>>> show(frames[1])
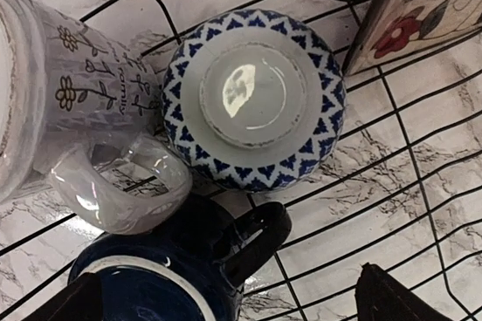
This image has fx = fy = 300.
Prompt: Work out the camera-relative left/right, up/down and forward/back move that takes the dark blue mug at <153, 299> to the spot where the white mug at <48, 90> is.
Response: 25mm to the left, then 83mm up, then 30mm back

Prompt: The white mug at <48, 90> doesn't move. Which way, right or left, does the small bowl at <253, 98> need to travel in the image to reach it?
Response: left

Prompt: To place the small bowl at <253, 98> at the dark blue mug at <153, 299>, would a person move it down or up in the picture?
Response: down

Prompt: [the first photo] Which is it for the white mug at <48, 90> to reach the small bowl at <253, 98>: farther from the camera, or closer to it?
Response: farther

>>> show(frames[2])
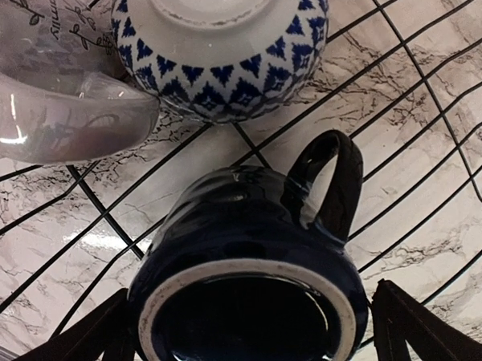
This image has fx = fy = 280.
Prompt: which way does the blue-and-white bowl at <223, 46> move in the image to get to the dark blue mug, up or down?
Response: down

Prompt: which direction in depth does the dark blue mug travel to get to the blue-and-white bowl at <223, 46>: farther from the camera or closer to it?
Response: farther

